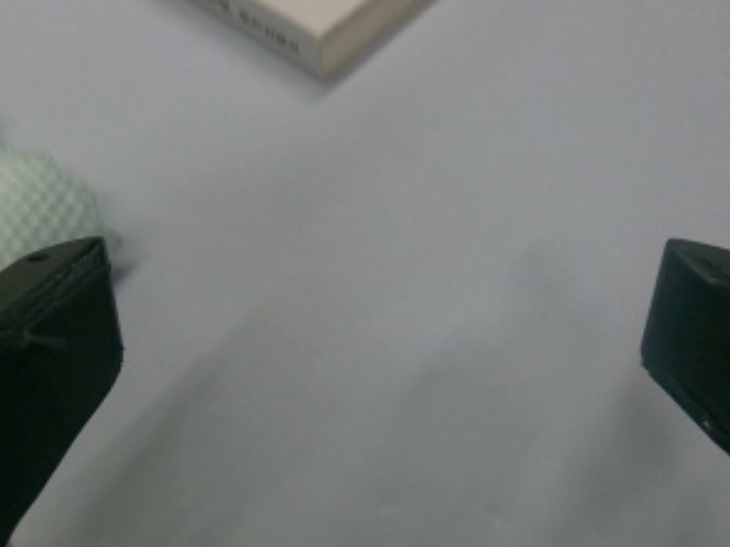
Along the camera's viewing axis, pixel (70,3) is 167 millimeters out.
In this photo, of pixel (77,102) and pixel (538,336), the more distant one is pixel (77,102).
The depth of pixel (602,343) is 121 millimeters.
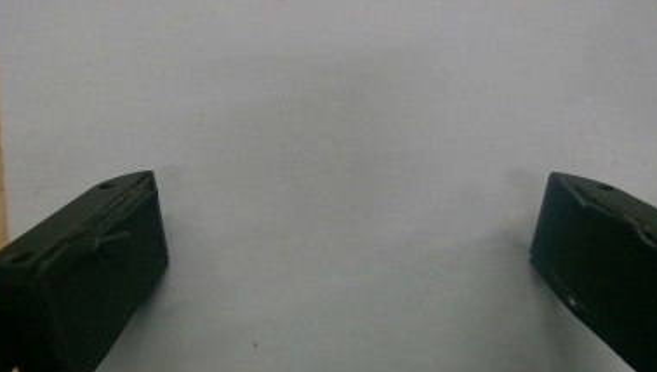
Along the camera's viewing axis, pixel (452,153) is 101 millimeters out.
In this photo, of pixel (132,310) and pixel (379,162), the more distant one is pixel (379,162).
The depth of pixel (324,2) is 133 millimeters.
